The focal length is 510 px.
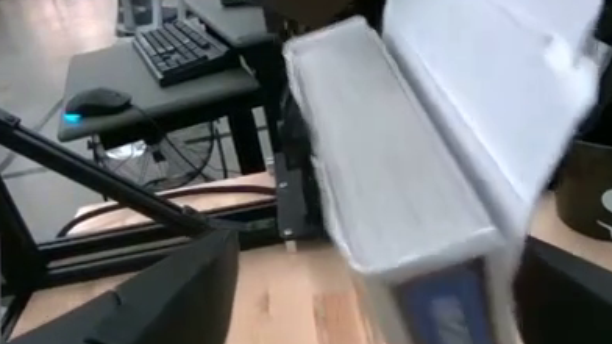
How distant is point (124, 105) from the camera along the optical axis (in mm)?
895

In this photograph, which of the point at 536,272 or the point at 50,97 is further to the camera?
the point at 50,97

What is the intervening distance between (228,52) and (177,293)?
0.971 meters

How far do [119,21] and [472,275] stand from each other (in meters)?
3.872

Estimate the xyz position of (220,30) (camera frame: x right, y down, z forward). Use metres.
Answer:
(-0.172, -0.288, 1.032)

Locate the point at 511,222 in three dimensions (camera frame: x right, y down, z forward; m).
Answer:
(0.027, 0.007, 0.065)

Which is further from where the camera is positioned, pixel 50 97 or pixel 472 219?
pixel 50 97

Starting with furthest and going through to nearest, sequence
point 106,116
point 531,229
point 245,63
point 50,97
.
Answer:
1. point 50,97
2. point 245,63
3. point 106,116
4. point 531,229

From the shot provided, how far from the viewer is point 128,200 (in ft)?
1.842

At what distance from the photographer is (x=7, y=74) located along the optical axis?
3.744 meters

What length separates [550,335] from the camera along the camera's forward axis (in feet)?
0.284

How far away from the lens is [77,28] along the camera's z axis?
175.21 inches

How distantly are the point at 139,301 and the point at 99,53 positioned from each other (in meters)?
1.351

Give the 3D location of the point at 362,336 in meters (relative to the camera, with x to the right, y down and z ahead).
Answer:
(0.052, 0.149, 0.459)

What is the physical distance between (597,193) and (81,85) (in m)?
0.974

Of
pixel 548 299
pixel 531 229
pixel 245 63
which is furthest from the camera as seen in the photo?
pixel 245 63

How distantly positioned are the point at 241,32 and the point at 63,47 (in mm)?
3575

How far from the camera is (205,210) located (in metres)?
0.686

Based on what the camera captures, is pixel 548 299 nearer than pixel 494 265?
No

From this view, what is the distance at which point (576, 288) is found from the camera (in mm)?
78

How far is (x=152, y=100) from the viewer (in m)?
0.918

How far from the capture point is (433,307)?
68mm
